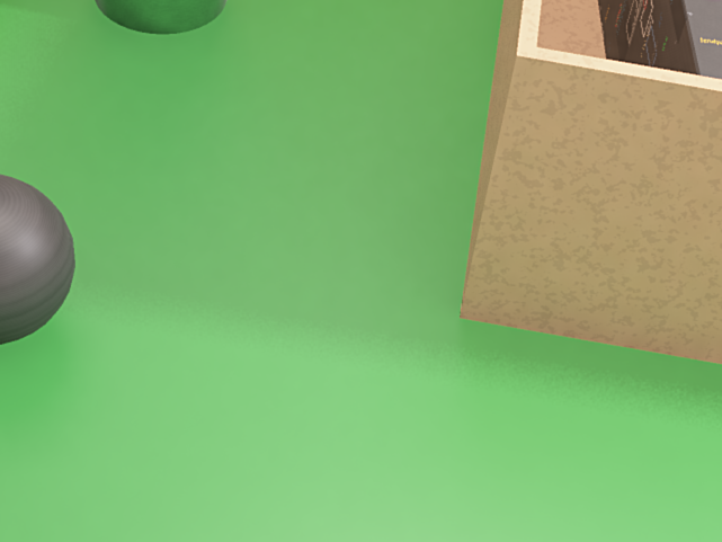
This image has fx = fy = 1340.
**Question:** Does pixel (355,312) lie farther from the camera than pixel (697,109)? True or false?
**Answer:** True

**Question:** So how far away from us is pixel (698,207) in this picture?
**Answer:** The depth is 42.7 cm.

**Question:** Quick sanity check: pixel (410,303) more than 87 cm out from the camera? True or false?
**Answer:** False

